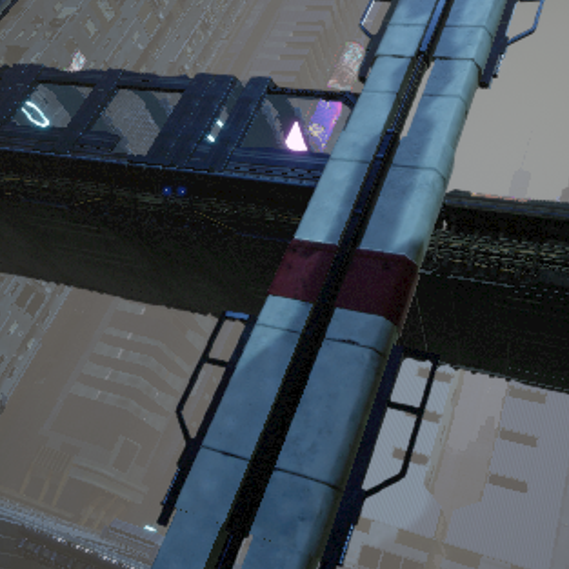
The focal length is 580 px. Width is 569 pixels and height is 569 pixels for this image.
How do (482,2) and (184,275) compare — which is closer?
(482,2)

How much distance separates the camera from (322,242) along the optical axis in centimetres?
945

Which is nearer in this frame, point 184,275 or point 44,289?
point 184,275

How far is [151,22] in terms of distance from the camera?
63846 millimetres

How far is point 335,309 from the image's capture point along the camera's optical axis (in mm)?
8717

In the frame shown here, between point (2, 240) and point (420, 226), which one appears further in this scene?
point (2, 240)

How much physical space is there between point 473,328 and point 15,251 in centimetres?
1367

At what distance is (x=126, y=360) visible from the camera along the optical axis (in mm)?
74344

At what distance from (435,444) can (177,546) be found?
71978mm

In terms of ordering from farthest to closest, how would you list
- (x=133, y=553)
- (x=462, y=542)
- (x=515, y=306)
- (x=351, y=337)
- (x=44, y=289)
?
1. (x=462, y=542)
2. (x=44, y=289)
3. (x=133, y=553)
4. (x=515, y=306)
5. (x=351, y=337)

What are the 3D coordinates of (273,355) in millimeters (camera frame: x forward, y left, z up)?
(8616, 121, -1079)

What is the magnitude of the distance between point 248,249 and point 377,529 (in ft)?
215

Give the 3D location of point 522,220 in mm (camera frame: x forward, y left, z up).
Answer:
(9720, -4116, 1070)

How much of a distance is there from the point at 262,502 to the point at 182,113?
9865 millimetres

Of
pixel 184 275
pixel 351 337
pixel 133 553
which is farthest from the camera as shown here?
pixel 133 553

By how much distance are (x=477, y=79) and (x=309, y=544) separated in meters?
8.80

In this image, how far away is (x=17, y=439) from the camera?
6840 centimetres

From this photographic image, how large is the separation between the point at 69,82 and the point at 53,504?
60194 millimetres

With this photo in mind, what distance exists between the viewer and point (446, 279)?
35.1ft

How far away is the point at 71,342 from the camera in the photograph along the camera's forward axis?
73.8 metres

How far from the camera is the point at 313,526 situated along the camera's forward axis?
7.09 metres

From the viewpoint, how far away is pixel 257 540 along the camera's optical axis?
23.7 feet

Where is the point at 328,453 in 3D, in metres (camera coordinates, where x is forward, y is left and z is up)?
(7.52, -0.60, -2.26)
